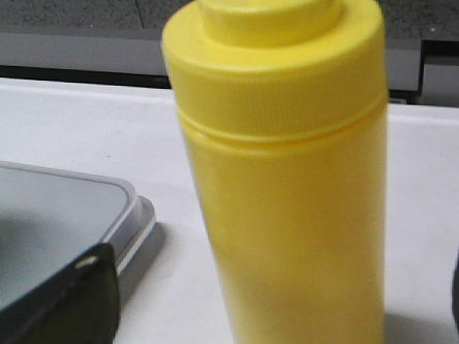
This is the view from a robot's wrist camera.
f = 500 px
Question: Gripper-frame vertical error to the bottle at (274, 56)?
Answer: Up by 1.9 in

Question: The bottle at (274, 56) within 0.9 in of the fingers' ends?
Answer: No

